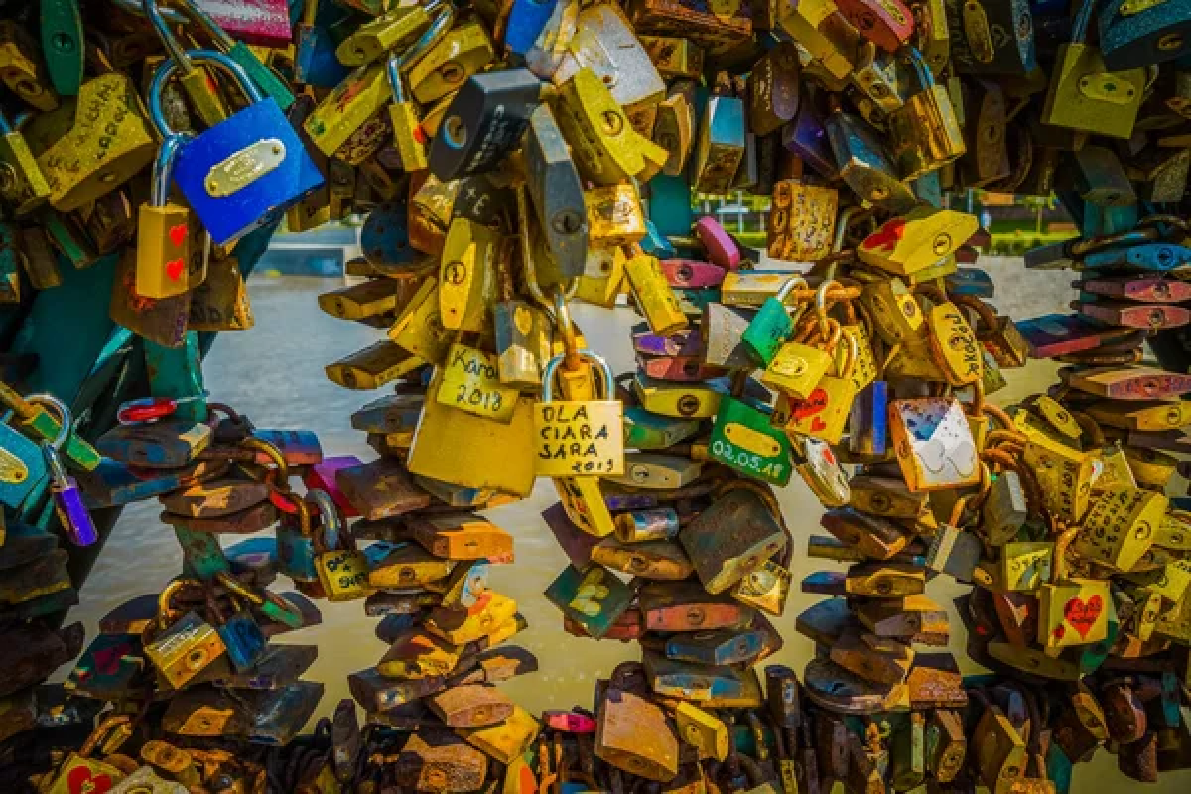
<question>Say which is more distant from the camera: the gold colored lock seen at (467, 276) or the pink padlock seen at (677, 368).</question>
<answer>The pink padlock, I'd say.</answer>
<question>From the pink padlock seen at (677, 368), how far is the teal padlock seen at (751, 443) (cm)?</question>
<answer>About 4.9 centimetres apart.</answer>
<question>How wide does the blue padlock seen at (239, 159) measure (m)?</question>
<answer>The blue padlock seen at (239, 159): about 0.047 metres.</answer>
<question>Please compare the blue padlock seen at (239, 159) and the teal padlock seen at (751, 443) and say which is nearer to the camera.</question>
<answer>The blue padlock is the nearer one.</answer>
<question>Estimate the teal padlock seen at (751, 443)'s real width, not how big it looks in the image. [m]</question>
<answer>0.032 metres, roughly.</answer>
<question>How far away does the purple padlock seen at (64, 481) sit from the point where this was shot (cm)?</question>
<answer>Approximately 53.8 centimetres.</answer>
